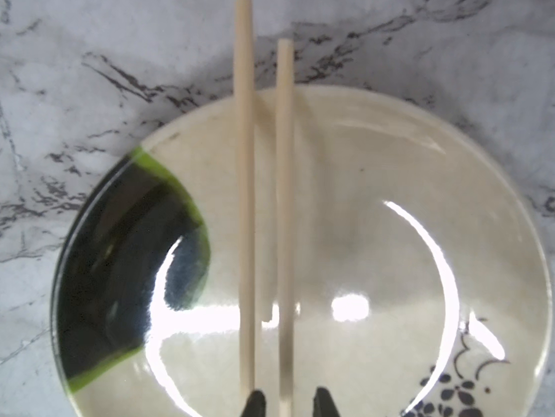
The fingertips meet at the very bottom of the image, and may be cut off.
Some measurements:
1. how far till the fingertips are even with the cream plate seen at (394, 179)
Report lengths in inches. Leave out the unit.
1.3
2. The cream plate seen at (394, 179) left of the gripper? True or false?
False.
